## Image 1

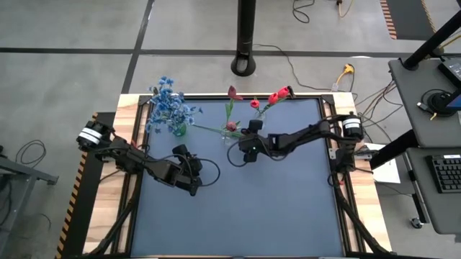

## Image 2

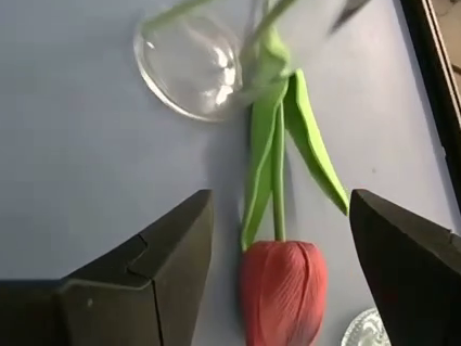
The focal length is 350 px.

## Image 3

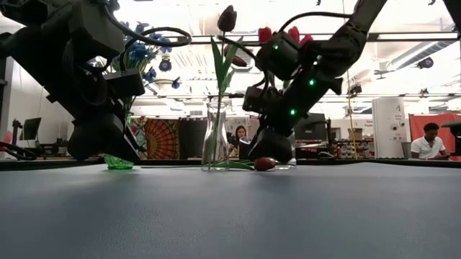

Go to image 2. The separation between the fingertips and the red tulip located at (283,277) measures 1.3 inches.
